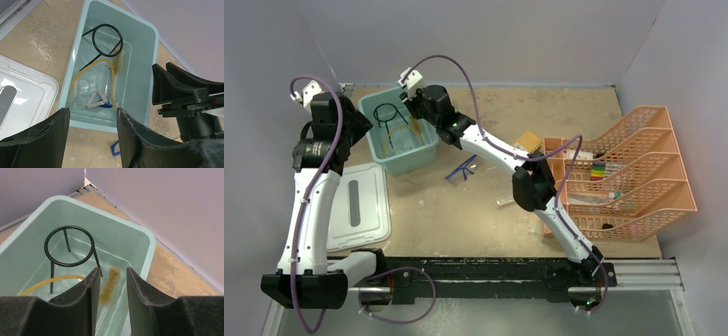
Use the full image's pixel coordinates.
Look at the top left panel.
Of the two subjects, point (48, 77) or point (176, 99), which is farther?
point (48, 77)

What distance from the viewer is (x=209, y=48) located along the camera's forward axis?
1.847 feet

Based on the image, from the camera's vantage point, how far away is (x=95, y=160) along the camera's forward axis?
17.35 inches

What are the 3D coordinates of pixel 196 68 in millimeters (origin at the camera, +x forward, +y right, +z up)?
(672, 360, 67)

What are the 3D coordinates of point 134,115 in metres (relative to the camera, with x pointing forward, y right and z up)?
(0.398, 0.059, -0.082)

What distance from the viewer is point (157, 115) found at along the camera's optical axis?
1.878 feet

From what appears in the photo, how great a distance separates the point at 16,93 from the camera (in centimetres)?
35.1

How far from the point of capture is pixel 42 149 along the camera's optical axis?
0.242 ft

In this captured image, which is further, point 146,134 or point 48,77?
point 48,77

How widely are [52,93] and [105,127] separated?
7.09 inches

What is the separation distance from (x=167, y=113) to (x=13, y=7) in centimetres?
47.6

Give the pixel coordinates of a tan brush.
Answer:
(118, 58)

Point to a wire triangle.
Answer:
(96,99)

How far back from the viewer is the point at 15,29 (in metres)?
0.380

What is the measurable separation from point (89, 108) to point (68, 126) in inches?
12.08

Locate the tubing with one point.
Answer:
(86, 68)

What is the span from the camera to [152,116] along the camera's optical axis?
0.559 metres

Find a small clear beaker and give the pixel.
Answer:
(86, 84)

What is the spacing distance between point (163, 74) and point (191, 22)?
0.348 metres

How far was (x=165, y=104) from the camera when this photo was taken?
0.272 meters

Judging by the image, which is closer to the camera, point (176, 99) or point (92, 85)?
point (176, 99)

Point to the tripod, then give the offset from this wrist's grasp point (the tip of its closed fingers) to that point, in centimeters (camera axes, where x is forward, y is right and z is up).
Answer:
[107,40], offset (33.8, 0.4, 16.6)
